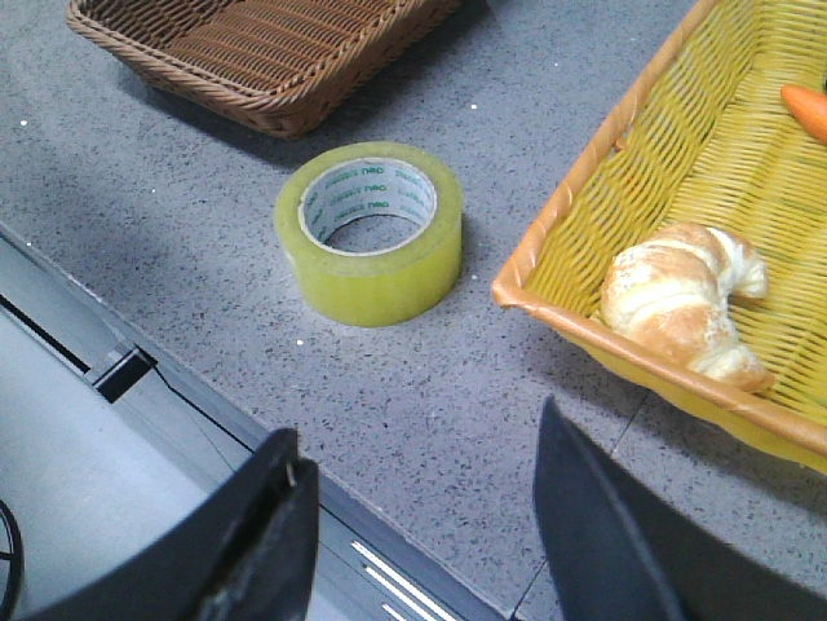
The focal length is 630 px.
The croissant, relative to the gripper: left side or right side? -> right
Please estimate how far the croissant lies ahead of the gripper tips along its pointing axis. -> 185 millimetres
